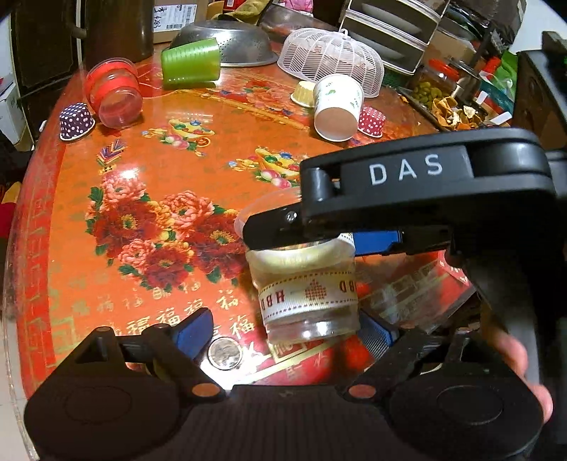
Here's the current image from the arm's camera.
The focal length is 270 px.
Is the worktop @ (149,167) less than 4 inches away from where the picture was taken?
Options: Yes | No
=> No
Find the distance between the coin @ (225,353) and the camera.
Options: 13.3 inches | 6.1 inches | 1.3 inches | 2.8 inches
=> 6.1 inches
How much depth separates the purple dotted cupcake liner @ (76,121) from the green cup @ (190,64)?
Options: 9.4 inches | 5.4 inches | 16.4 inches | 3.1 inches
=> 3.1 inches
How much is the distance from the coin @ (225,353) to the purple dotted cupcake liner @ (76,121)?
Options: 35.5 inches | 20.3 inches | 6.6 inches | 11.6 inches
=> 11.6 inches
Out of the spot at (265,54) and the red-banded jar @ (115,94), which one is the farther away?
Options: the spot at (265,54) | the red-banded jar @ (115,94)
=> the spot at (265,54)
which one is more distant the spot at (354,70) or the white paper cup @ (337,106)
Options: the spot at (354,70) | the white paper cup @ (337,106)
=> the spot at (354,70)
